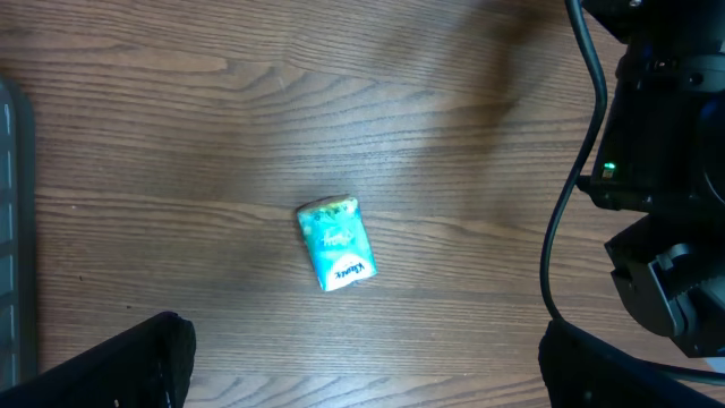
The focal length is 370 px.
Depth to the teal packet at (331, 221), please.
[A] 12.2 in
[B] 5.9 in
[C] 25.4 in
A

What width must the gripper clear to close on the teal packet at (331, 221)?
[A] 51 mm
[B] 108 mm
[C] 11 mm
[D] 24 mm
A

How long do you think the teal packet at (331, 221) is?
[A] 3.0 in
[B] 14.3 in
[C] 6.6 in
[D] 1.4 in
A

